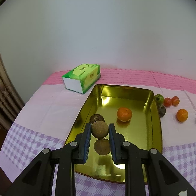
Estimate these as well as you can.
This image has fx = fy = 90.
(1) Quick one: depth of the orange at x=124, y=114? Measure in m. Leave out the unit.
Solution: 0.208
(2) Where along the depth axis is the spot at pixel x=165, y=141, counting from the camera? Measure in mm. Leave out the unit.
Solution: 163
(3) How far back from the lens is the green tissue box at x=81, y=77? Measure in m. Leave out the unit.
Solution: 0.298
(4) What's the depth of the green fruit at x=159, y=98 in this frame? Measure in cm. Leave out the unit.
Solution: 23.3
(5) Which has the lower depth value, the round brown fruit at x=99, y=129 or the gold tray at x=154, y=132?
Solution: round brown fruit
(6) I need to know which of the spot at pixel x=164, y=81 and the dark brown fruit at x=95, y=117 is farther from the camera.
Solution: spot at pixel x=164, y=81
